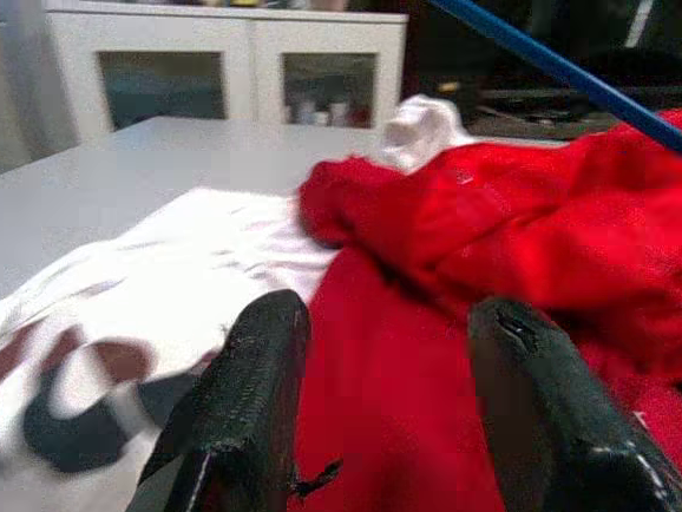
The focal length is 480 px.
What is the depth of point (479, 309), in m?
0.095
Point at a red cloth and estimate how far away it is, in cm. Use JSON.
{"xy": [596, 230], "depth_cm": 22.0}
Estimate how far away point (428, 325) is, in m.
0.240
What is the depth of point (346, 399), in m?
0.200
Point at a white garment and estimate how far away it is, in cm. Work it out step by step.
Location: (423, 129)
Opposite edges: (381, 149), (458, 113)
Size in the image = √((458 − 381)² + (149 − 113)²) = 85 px
Actual size ≈ 8.1 cm
Distance from the camera = focal length × actual size ÷ size in the image = 480 × 8.1 ÷ 85 = 45.7 cm
